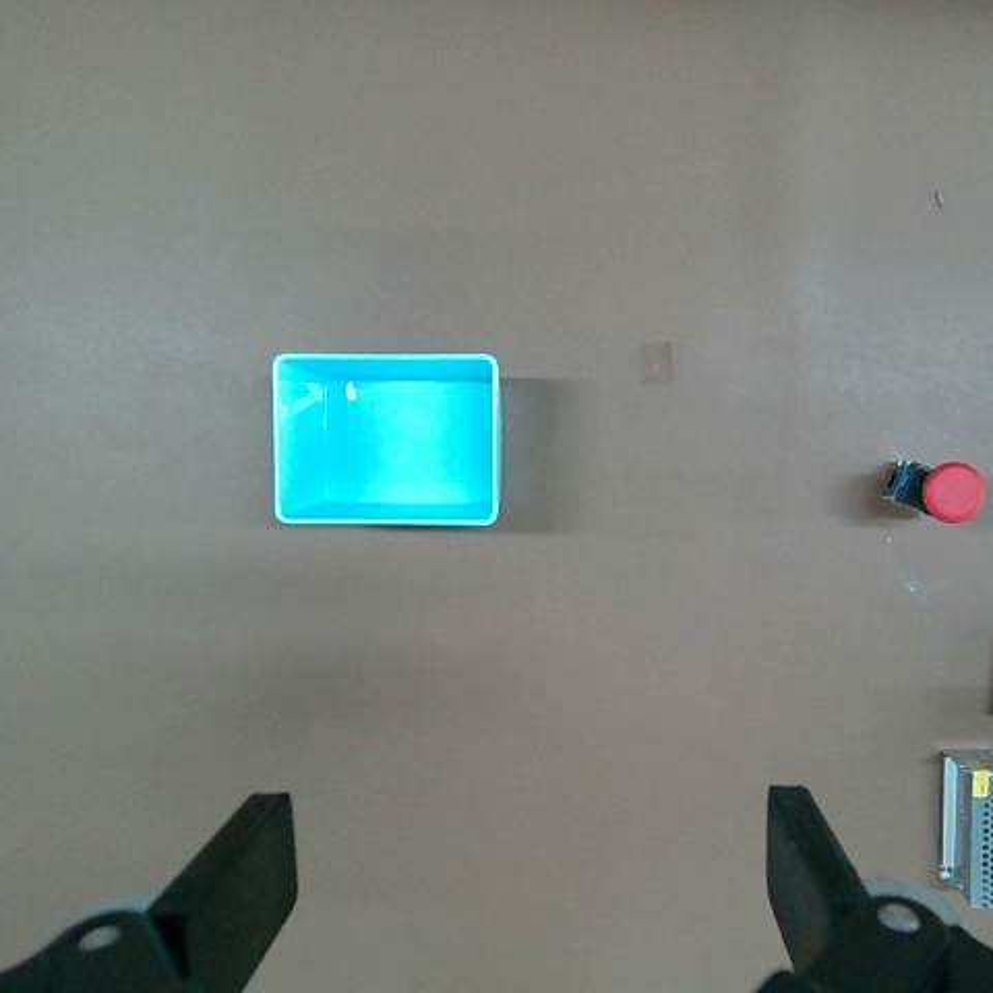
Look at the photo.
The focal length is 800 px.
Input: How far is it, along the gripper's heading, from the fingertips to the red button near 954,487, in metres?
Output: 0.34 metres.
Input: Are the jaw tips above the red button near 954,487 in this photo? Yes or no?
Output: No.
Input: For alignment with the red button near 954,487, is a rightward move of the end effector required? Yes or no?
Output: Yes.
